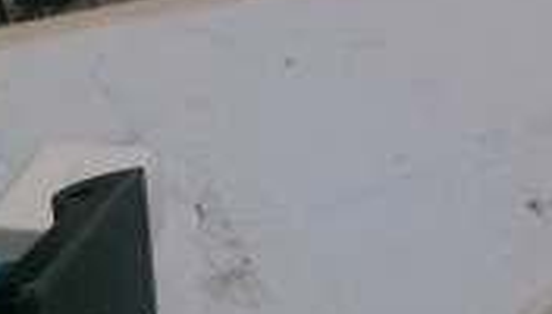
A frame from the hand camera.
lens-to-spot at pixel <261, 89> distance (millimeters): 337
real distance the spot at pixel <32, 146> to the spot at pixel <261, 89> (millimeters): 108
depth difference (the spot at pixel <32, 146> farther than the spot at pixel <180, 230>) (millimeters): 52
